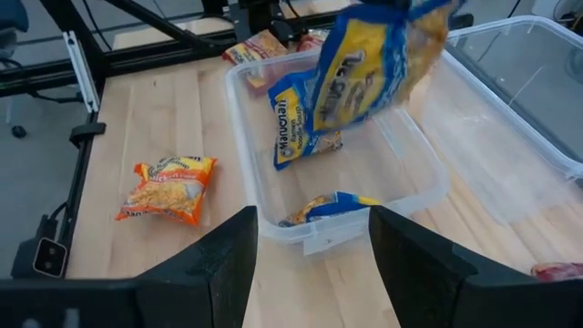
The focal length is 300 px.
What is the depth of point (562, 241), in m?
0.38
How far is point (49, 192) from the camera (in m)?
1.54
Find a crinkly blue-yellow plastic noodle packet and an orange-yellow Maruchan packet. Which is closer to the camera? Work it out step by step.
Crinkly blue-yellow plastic noodle packet: pixel (385, 41), depth: about 19.6 cm
Orange-yellow Maruchan packet: pixel (167, 195), depth: about 39.9 cm
Comparison: 19.6 < 39.9
Closer: crinkly blue-yellow plastic noodle packet
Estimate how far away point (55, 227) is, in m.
0.40
